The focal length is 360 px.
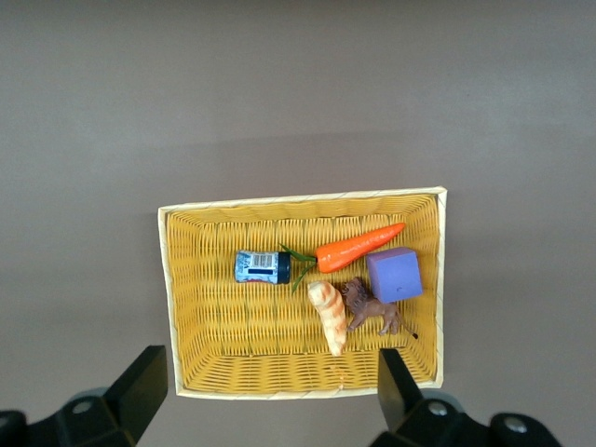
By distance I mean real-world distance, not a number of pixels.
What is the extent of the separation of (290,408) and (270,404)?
0.103ft

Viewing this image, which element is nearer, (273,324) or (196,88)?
(196,88)

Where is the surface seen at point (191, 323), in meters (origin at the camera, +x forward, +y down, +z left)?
(0.536, 0.147, 0.162)

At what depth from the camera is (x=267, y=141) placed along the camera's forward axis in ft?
1.73

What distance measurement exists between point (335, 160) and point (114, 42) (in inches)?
14.11

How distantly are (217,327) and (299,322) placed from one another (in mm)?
127

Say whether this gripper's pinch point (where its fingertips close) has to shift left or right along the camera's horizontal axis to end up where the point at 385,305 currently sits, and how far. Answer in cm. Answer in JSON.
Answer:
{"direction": "right", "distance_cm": 13.4}

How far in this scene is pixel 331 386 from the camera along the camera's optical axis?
0.49m

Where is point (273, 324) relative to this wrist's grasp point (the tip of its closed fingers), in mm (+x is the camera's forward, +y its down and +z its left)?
(392, 94, 31)

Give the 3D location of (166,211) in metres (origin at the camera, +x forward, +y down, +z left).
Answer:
(0.480, -0.017, 0.179)

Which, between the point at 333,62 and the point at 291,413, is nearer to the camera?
the point at 333,62

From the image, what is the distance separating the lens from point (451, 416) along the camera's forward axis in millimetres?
100

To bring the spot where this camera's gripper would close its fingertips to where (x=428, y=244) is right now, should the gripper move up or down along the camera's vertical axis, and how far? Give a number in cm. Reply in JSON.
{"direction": "up", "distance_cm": 3.3}

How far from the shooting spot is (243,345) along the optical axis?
55.9 cm

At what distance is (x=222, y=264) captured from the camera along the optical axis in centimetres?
54.6

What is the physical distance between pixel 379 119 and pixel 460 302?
303 mm

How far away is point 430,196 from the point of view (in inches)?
18.61

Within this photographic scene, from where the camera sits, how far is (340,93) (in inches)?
20.44

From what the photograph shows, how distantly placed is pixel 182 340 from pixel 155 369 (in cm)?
40.8

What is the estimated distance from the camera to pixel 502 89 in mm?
518

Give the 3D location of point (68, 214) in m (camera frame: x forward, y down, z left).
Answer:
(0.539, -0.015, 0.350)

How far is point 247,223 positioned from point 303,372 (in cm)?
23.3

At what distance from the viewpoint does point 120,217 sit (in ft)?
1.77

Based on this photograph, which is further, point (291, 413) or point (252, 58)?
point (291, 413)

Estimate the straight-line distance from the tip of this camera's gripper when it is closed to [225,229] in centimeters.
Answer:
39.2
